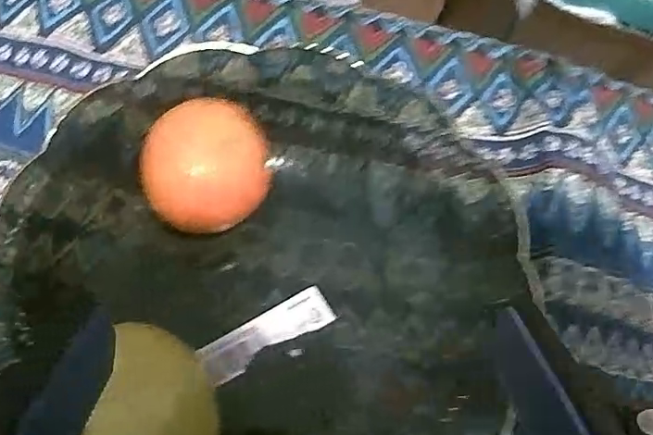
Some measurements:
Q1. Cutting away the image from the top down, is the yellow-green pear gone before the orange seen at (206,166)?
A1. No.

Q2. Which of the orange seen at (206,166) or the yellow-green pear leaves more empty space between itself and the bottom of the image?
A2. The orange.

